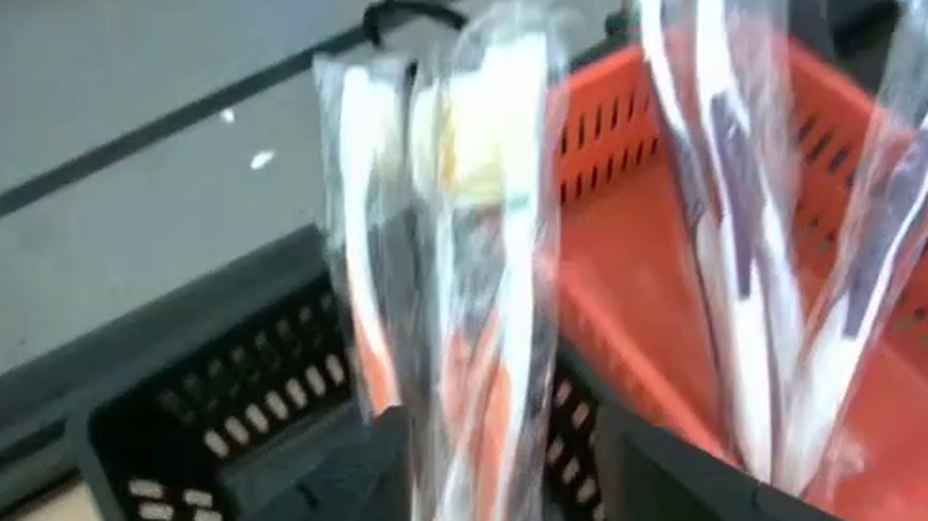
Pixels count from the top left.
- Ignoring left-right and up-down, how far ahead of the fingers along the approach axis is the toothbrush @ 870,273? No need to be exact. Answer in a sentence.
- For the fingertips to be even with the toothbrush @ 870,273, the arm must advance 6 centimeters.
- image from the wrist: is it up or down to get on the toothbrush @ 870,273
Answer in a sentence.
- For the jaws to point directly at the toothbrush @ 870,273, the camera frame direction is up.
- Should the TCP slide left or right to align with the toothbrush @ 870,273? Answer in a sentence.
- The side of the gripper that the toothbrush @ 870,273 is on is the right.
